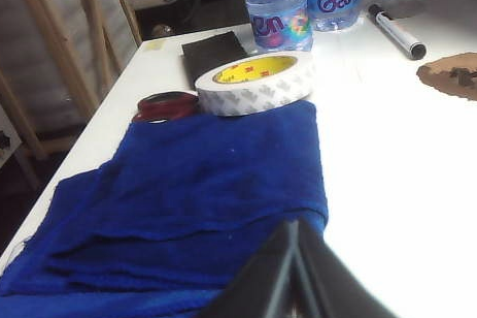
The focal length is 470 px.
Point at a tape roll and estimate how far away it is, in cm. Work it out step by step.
Pixel: (261, 83)
Endpoints: (198, 98), (313, 69)
Span in pixels = √((313 - 198)² + (98 - 69)²) = 119 px
True span ≈ 11.3 cm
Distance from the camera = focal length · true span / span in pixels = 470 · 11.3 / 119 = 44.6 cm
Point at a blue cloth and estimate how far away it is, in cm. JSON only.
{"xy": [142, 235], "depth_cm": 32.9}
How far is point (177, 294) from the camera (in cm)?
29.9
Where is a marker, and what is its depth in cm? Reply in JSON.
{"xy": [414, 49], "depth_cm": 48.7}
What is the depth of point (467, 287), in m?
0.265
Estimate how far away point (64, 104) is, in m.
1.462
